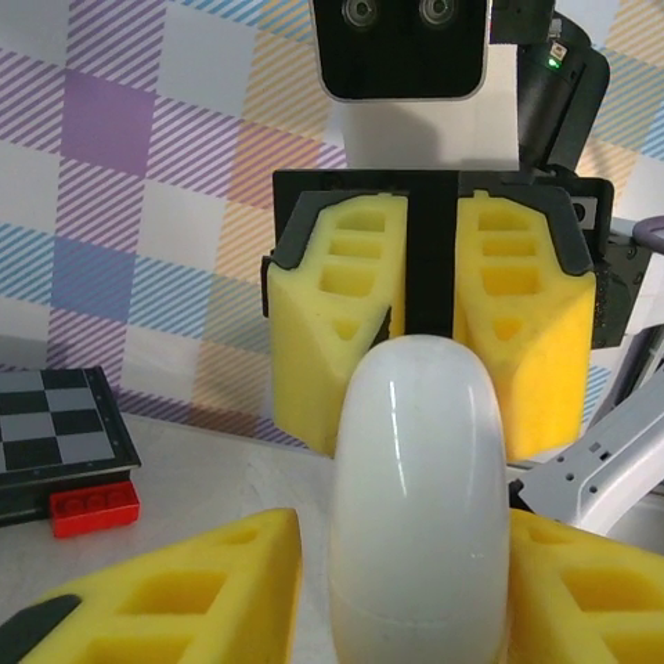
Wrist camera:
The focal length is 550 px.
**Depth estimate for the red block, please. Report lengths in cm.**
Roughly 45.1 centimeters from the viewpoint.

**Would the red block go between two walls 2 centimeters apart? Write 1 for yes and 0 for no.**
0

